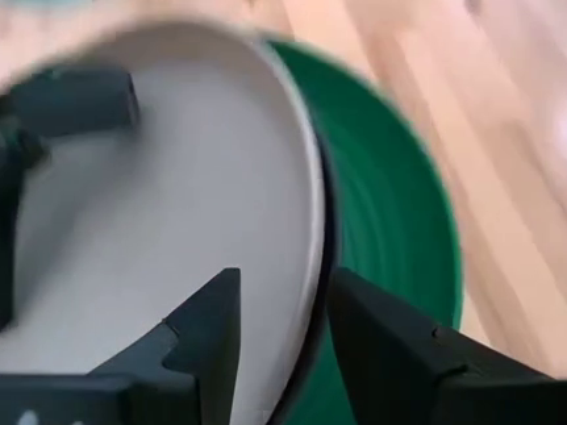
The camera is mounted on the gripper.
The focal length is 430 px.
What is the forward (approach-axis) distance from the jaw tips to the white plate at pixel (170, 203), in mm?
61 mm
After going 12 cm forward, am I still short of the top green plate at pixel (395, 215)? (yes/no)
No
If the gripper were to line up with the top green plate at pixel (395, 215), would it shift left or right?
Right
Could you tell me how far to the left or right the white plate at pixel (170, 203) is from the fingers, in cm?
4.0 cm left
